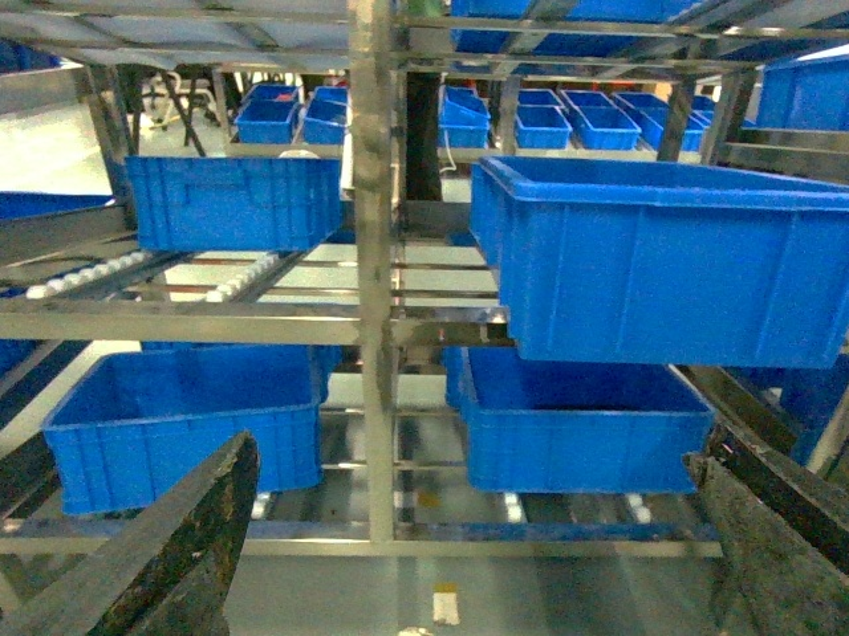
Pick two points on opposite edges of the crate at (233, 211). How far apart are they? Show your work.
Physical size ≈ 15.2 cm
Endpoints: (233, 250), (234, 158)
Size in pixels = √((234 − 233)² + (250 − 158)²) = 92 px
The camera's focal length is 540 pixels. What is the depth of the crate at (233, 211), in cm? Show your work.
Distance from the camera = focal length × physical size ÷ size in pixels = 540 × 15.2 ÷ 92 = 89.2 cm
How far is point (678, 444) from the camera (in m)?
0.95
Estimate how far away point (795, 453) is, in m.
0.84
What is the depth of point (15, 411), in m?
0.97
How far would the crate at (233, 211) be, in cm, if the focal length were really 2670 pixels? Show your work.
Distance from the camera = focal length × physical size ÷ size in pixels = 2670 × 15.2 ÷ 92 = 441.1 cm
